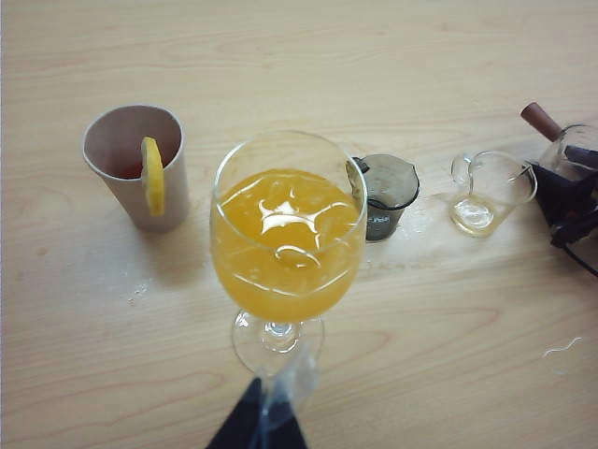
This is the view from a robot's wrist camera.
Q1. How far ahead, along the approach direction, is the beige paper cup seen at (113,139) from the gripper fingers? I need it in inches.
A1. 10.5 inches

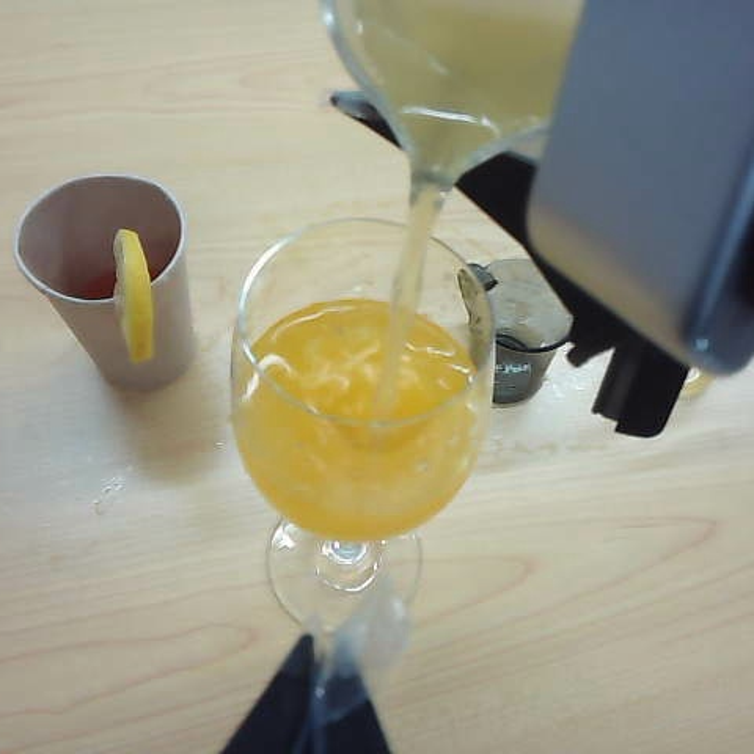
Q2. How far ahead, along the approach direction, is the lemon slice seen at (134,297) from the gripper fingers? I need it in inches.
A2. 7.4 inches

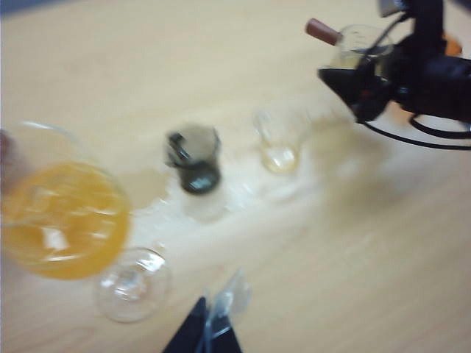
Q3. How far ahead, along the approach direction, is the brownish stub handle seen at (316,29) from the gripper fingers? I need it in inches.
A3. 14.3 inches

